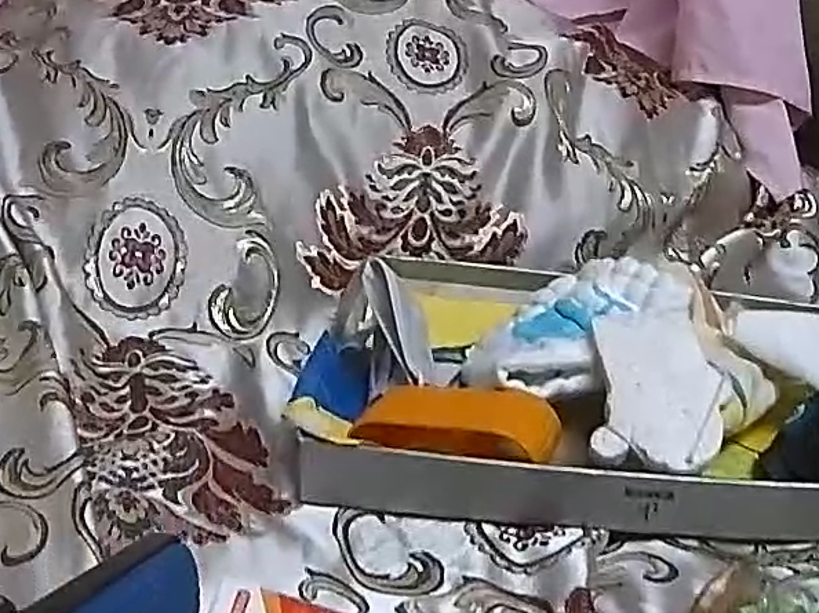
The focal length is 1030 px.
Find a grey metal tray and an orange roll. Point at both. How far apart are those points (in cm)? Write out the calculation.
Grey metal tray: pixel (644, 499), depth ≈ 48.0 cm
Orange roll: pixel (470, 423), depth ≈ 48.3 cm
Gap in the image plane ≈ 8.9 cm
Depth gap = 48.3 − 48.0 = 0.3 cm
Total distance = √(gap in the image plane² + depth gap²) = √(8.9² + 0.3²) = 8.9 cm
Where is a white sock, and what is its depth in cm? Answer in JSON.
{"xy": [655, 380], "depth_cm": 50.2}
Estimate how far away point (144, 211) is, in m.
0.62
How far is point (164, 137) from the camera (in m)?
0.65
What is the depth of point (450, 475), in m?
0.48
